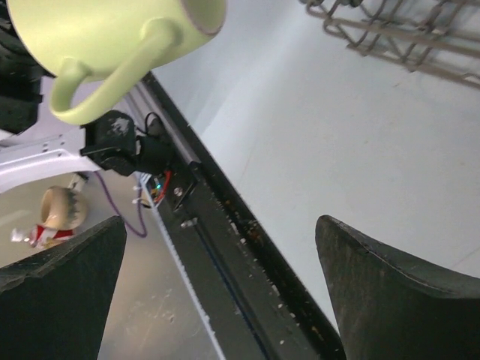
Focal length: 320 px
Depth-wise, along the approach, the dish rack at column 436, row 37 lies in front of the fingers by 213 mm.
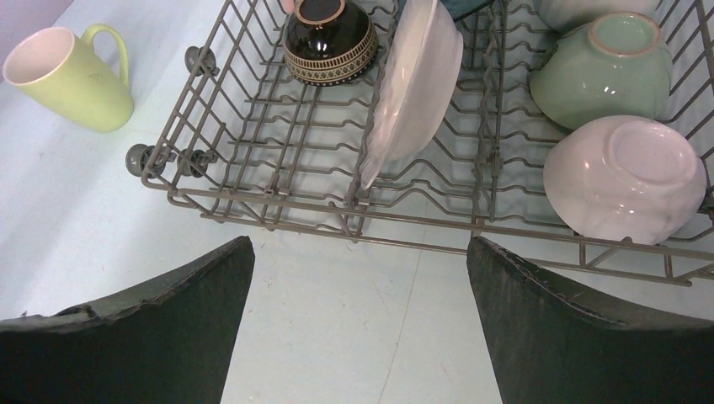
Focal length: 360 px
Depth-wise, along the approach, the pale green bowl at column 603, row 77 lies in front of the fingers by 196 mm.
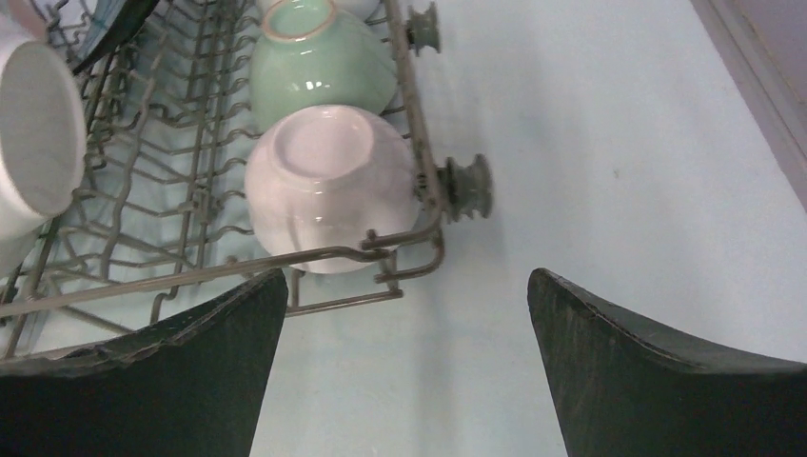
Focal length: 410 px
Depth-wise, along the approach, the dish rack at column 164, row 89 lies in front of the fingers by 233 mm.
